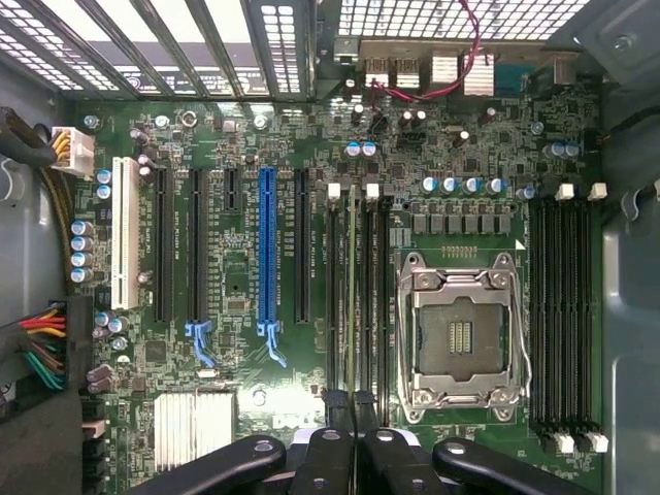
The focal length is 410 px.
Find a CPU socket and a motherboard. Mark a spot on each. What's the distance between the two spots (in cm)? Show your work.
CPU socket: pixel (461, 351), depth ≈ 24.6 cm
Motherboard: pixel (283, 257), depth ≈ 24.5 cm
Offset in the image plane ≈ 12.2 cm
Depth offset = 24.6 - 24.5 = 0.1 cm
Distance = √(offset in the image plane² + depth offset²) = √(12.2² + 0.1²) = 12.2 cm
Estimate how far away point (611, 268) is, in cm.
25.1
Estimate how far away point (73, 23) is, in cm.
16.4
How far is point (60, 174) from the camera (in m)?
0.227
